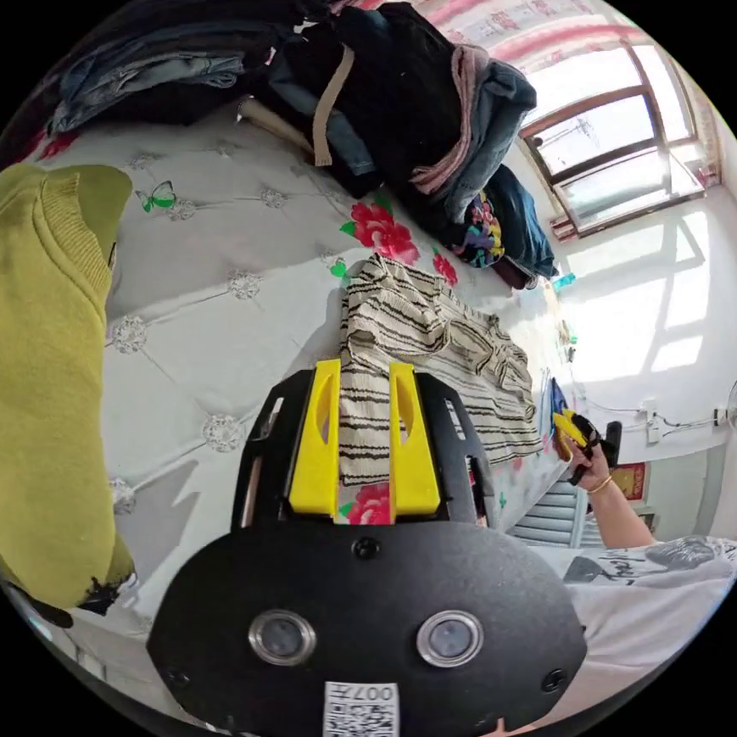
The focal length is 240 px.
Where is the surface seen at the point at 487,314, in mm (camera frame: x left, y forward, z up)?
(-298, 546, 135)

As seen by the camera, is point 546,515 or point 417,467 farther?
point 546,515

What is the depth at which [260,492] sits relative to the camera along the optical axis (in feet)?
0.20

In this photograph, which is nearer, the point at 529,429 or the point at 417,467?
the point at 417,467

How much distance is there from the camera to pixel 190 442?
6.55 inches

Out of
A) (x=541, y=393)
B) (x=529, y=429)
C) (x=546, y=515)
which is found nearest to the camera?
(x=529, y=429)

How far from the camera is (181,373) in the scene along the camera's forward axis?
0.563ft

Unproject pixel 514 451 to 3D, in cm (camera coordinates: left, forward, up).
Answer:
(-32.3, 45.4, -18.6)

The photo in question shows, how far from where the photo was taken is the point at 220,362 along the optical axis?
195 millimetres

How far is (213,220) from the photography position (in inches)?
8.02

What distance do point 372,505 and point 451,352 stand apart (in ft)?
0.88

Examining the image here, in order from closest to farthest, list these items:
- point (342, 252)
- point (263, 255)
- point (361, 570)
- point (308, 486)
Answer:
point (361, 570) < point (308, 486) < point (263, 255) < point (342, 252)

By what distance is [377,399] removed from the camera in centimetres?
27.2

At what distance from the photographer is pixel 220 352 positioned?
19.6 cm

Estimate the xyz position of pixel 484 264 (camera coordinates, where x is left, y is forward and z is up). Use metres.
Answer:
(-0.292, 0.523, 0.261)

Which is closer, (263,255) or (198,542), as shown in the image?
(198,542)

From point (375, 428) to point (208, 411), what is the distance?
0.17 meters

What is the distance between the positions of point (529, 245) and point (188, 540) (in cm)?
85.0

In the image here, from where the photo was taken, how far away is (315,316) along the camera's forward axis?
266mm

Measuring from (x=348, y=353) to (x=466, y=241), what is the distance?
0.42 meters

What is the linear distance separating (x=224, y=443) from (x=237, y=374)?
0.07 metres

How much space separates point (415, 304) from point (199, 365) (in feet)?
1.04

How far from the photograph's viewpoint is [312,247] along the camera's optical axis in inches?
11.01
